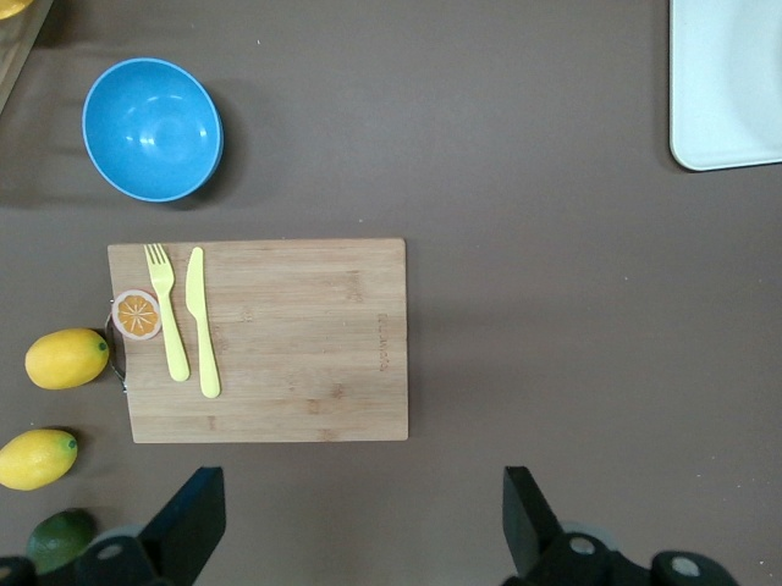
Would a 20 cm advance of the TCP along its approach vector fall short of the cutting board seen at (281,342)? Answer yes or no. yes
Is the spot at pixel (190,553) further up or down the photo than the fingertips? down
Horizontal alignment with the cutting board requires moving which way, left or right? left
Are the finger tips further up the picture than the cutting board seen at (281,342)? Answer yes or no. no
